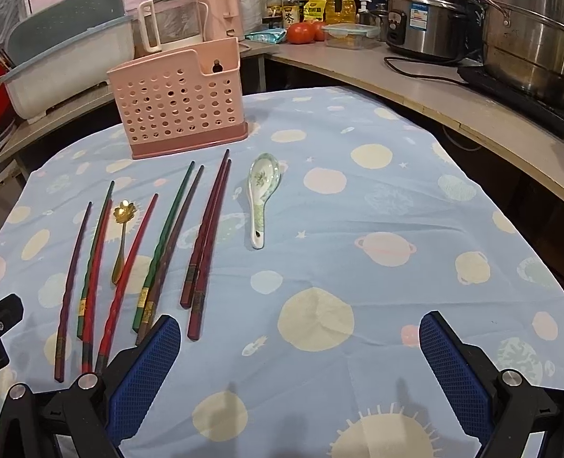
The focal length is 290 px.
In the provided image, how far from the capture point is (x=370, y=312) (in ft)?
0.662

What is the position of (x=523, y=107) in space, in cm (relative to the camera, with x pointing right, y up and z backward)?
(47.1, 24.8, -40.2)

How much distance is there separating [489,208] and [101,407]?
1.188 feet

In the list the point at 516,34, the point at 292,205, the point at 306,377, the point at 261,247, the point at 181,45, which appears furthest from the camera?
the point at 181,45

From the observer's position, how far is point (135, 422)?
0.218ft

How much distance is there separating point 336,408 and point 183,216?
230mm

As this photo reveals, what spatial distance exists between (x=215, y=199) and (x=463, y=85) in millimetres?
598

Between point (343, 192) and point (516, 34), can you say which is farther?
point (516, 34)

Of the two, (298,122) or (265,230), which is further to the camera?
(298,122)

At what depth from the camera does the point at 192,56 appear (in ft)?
1.051

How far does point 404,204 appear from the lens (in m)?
0.286

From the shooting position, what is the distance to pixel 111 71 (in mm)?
317

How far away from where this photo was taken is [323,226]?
27.1 cm

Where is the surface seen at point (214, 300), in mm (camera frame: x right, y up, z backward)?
(-53, -55, -221)

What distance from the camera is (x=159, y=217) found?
301 mm

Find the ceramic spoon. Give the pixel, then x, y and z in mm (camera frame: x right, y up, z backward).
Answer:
[261,197], at (-21, 33, -308)

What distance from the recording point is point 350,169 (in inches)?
13.24

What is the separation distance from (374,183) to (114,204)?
31.4cm
